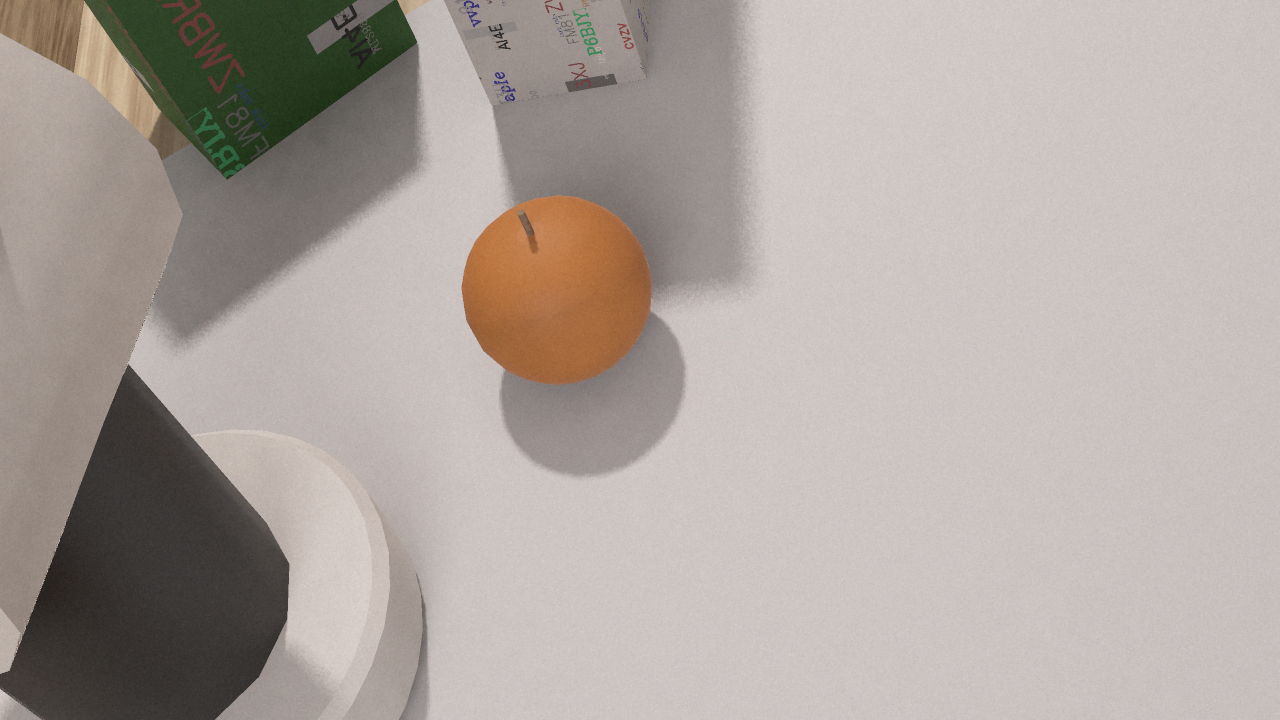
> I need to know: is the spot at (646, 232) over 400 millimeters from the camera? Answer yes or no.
yes
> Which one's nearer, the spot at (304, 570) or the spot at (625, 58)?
spot at (304, 570)
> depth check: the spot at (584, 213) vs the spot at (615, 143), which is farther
spot at (615, 143)
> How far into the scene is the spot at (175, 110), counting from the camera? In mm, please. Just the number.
613
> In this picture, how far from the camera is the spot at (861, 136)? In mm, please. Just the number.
554
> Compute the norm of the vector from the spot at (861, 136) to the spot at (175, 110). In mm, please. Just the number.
274
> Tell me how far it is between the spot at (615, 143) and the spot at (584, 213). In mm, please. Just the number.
101
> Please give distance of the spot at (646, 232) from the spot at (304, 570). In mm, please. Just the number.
178
